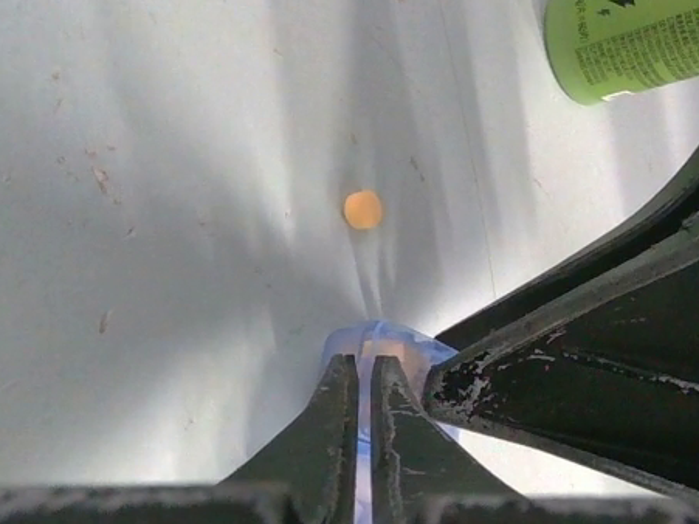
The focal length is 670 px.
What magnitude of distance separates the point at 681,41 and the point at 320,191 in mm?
150

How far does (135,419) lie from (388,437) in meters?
0.064

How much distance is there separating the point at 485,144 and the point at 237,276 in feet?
0.375

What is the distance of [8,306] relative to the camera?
4.84 inches

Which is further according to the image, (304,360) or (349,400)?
(304,360)

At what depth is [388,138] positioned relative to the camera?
0.198 meters

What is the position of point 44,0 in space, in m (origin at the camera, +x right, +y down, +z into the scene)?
(-0.059, -0.050, 0.133)

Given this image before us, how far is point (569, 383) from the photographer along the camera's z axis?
5.79 inches

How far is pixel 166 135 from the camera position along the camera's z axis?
0.148 meters

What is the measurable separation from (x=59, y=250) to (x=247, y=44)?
0.069 meters

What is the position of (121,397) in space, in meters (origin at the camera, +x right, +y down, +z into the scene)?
(-0.046, 0.028, 0.135)

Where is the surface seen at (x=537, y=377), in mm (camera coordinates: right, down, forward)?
(43, 26, 149)

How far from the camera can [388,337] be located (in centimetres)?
17.7

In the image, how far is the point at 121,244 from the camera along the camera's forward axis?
0.139 meters

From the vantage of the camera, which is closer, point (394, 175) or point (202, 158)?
point (202, 158)

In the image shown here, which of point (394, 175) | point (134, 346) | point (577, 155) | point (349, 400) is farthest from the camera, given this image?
point (577, 155)

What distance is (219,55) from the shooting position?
0.160 meters

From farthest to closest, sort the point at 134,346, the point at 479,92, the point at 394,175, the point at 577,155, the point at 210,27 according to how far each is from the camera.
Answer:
the point at 577,155 → the point at 479,92 → the point at 394,175 → the point at 210,27 → the point at 134,346

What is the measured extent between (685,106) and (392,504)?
0.376 m

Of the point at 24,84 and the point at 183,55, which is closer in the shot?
the point at 24,84

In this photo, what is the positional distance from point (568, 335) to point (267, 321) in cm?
7.0

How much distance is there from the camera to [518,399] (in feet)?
0.493

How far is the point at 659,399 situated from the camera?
14.2 centimetres
